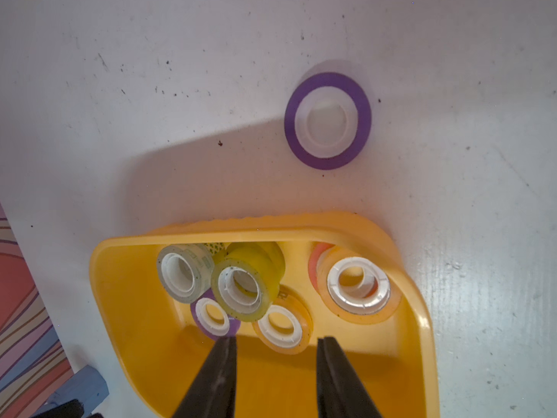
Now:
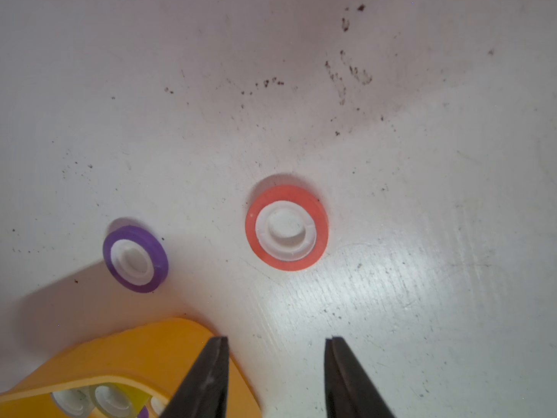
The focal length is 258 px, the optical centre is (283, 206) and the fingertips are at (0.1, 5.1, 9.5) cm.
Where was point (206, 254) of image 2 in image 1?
[438, 133]
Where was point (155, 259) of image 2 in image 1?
[361, 125]
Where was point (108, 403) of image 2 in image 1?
[227, 293]
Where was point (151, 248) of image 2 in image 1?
[361, 108]
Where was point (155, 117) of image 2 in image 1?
out of view
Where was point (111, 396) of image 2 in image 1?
[231, 286]
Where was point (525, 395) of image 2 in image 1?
out of view
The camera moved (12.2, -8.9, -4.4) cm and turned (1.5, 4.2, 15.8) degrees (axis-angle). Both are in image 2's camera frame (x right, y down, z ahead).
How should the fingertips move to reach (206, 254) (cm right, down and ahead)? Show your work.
Match in image 1: (438, 133)
Lens distortion: small
With the camera's turn undone = (438, 133) rotated by (-1.5, -4.2, -15.8) degrees = (389, 108)
Shift in x = 389 − 206 = 183 px
Pixels from centre = 389 − 283 = 106 px
Depth = (focal length × move right − pixels from centre × move ahead) ÷ shift = (258 × 12.2 − 106 × (-4.4)) ÷ 183 = (3147.6 − (-466.4)) ÷ 183 = 3614 ÷ 183 = 19.7 cm
Right of the camera ≈ -5.9 cm
Down from the camera ≈ 3.4 cm
From the fingertips = (right, down, depth) − fingertips = (-5.9, 3.4, 19.7) − (0.1, 5.1, 9.5) = (-6.0, -1.7, 10.2) cm
Between the fingers? no
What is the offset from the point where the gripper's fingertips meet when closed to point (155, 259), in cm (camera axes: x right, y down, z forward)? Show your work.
Match in image 1: (361, 125)
Lens distortion: small
With the camera's turn undone = (361, 125) rotated by (-1.5, -4.2, -15.8) degrees = (317, 118)
Shift in x = 317 − 155 = 162 px
Pixels from centre = 317 − 283 = 34 px
Depth = (focal length × move right − pixels from centre × move ahead) ÷ shift = (258 × 12.2 − 34 × (-4.4)) ÷ 162 = (3147.6 − (-149.6)) ÷ 162 = 3297.2 ÷ 162 = 20.4 cm
Right of the camera ≈ -10.1 cm
Down from the camera ≈ 3.9 cm
From the fingertips = (right, down, depth) − fingertips = (-10.1, 3.9, 20.4) − (0.1, 5.1, 9.5) = (-10.2, -1.2, 10.9) cm
Between the fingers? no
